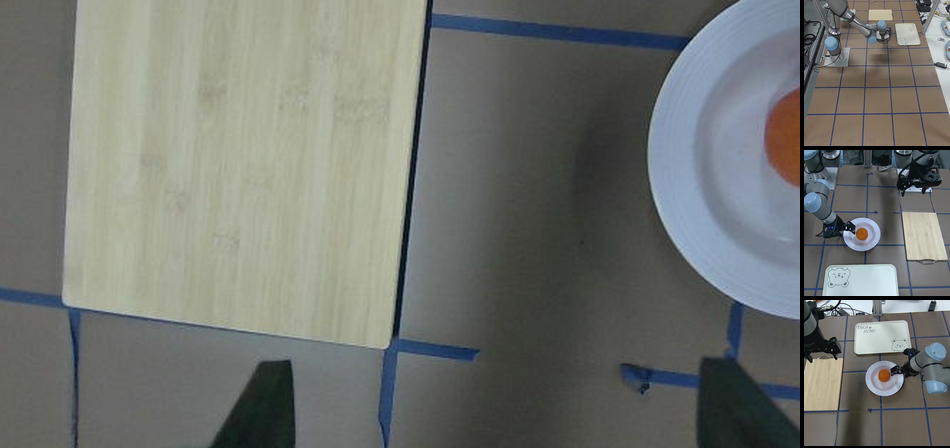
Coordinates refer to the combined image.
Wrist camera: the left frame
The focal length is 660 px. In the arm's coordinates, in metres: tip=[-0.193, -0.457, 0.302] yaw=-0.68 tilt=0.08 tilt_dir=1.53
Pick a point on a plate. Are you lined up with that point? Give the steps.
Plate: at (686, 165)
Where the gripper would land: (480, 197)
Gap right in the image ≈ 0.134 m
Gap up in the image ≈ 0.022 m
Image right, in the arm's axes = (cos(yaw), sin(yaw)) = (cos(-0.68), sin(-0.68)) = (0.778, -0.629)
Image up, in the arm's axes = (-sin(yaw), cos(yaw)) = (0.629, 0.778)
Move = gap right × image right + gap up × image up = 0.134 × (0.778, -0.629) + 0.022 × (0.629, 0.778) = (0.118, -0.067) m
Target = tip + move = (-0.193, -0.457) + (0.118, -0.067) = (-0.075, -0.524) m
Distance to move = √(0.118² + (-0.067)²) = 0.136 m
Lined up (within 0.02 m)? 0.136 ≥ 0.02, so no
